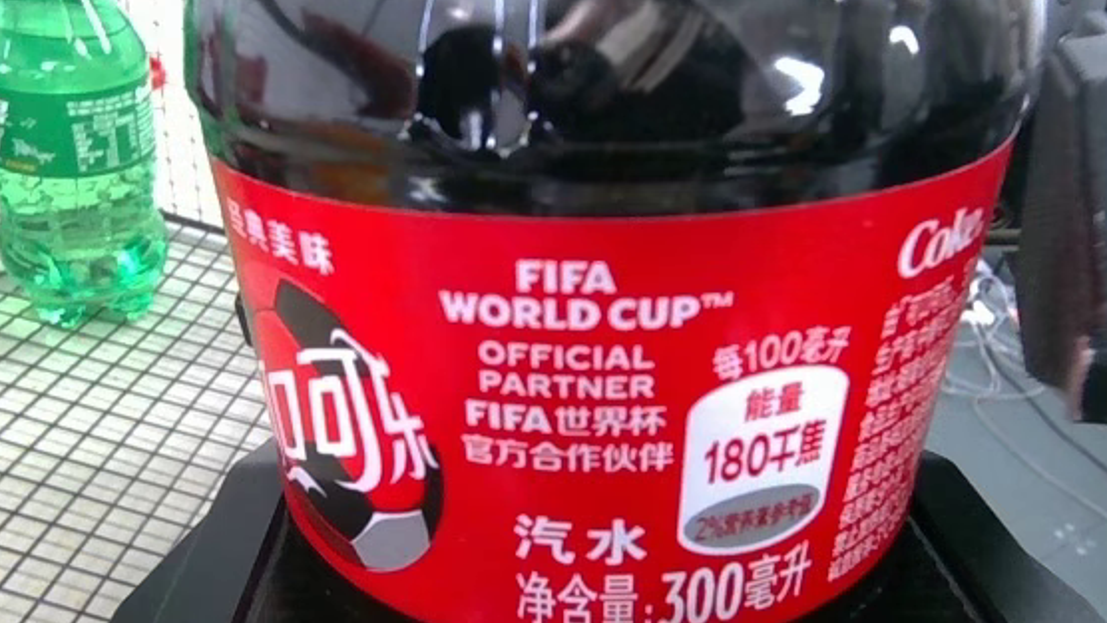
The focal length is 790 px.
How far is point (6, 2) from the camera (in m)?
0.246
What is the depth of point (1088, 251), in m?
0.073
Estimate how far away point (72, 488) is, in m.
0.261
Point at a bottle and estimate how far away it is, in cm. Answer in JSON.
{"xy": [656, 540], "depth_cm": 5.4}
